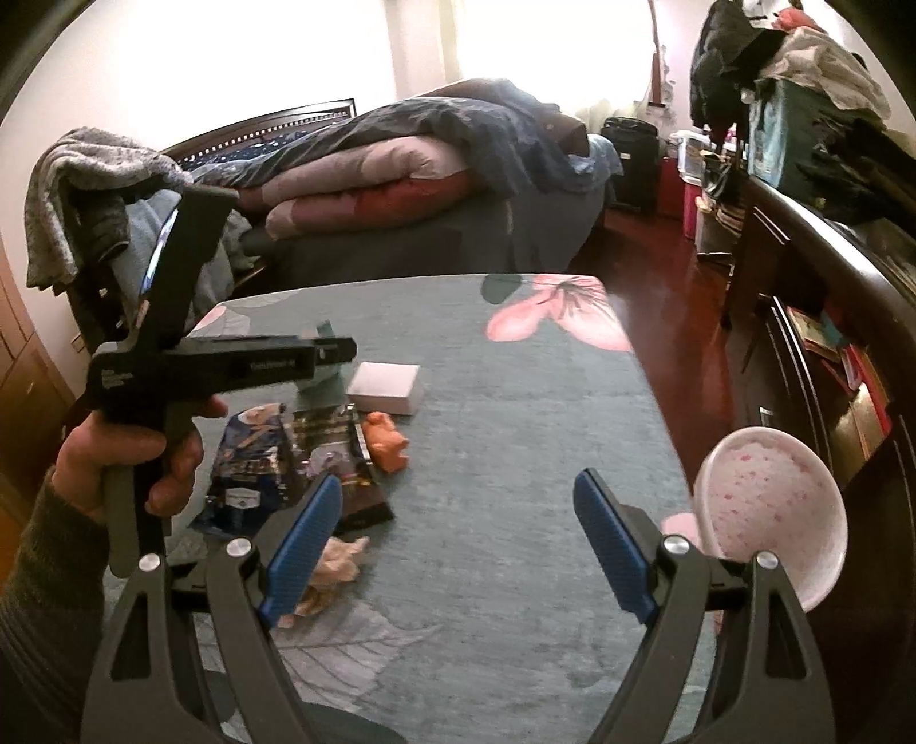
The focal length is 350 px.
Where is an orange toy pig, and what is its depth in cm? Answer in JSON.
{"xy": [388, 439], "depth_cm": 21.0}
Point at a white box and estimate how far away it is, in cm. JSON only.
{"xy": [385, 388], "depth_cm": 25.2}
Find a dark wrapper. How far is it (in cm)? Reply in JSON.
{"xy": [343, 458], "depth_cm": 19.7}
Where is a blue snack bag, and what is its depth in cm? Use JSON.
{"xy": [252, 476], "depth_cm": 20.0}
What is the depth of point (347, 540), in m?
0.18
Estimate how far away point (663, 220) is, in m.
2.14
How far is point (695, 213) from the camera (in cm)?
169.2
